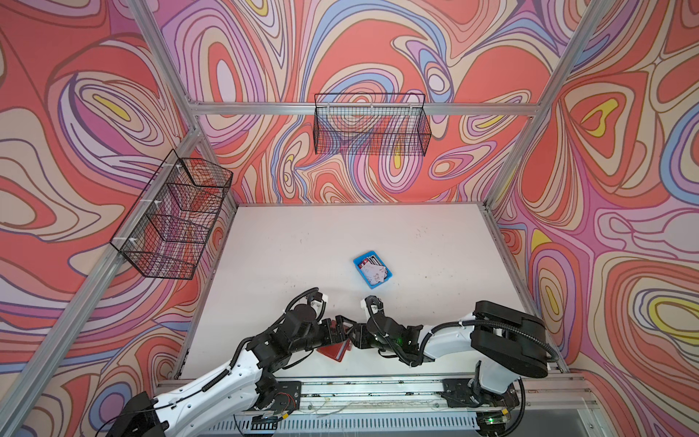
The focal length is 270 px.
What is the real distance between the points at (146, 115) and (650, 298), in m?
1.338
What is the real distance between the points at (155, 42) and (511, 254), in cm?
142.9
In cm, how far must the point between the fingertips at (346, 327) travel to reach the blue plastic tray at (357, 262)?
28.2
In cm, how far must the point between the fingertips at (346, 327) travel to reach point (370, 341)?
8.1
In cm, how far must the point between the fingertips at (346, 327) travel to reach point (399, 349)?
18.4
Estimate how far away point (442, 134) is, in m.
1.039
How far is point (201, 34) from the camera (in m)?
0.773
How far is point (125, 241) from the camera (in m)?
0.620
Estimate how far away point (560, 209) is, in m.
0.848
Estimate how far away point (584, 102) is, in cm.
78.1
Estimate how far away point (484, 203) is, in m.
1.285
